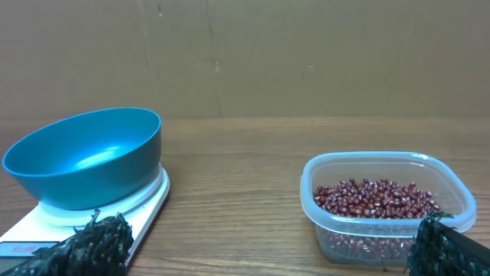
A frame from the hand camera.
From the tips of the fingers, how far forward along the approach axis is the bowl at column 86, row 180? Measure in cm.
17.1 cm
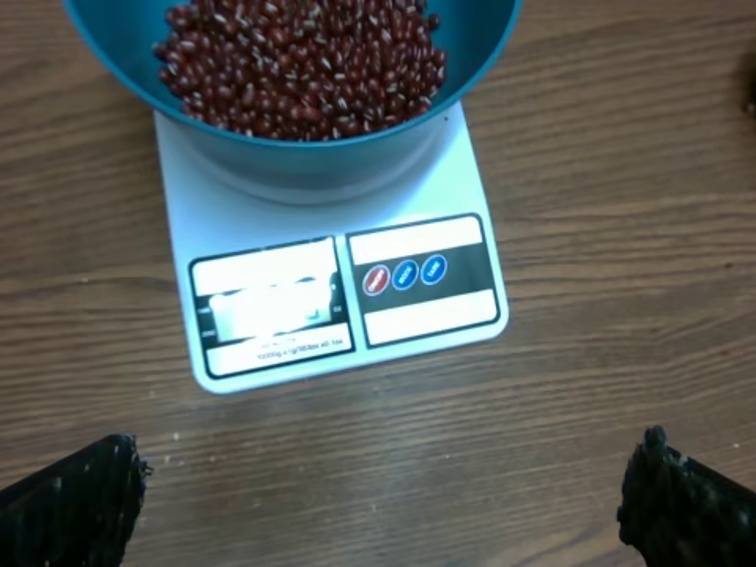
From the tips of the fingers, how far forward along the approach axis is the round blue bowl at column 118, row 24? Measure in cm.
15.1 cm
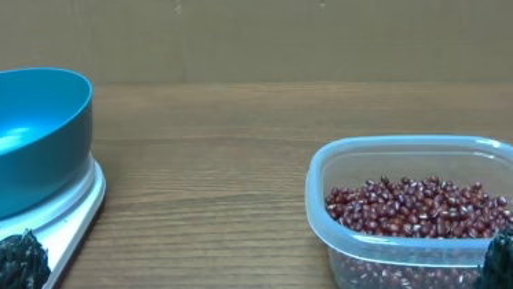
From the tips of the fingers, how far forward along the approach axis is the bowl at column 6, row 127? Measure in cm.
30.1 cm
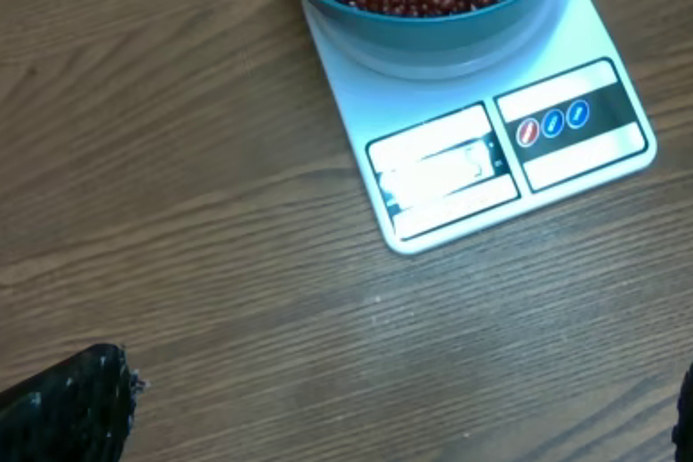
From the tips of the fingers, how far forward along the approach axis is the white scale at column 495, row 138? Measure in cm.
21.4 cm
